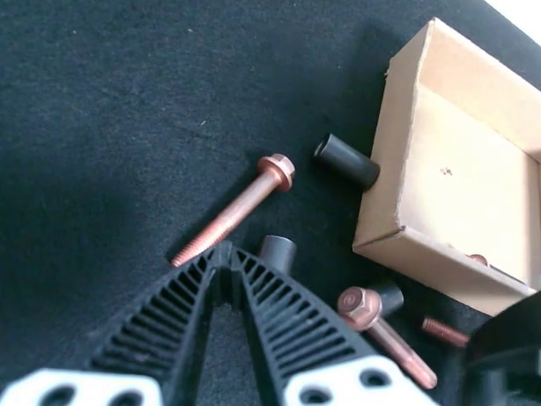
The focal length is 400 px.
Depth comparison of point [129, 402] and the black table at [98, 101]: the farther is the black table at [98, 101].
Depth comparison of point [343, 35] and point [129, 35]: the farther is point [343, 35].
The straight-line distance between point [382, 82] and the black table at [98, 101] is 18.5 cm.
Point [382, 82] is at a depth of 27.7 cm.
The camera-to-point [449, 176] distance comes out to 27.4 cm.
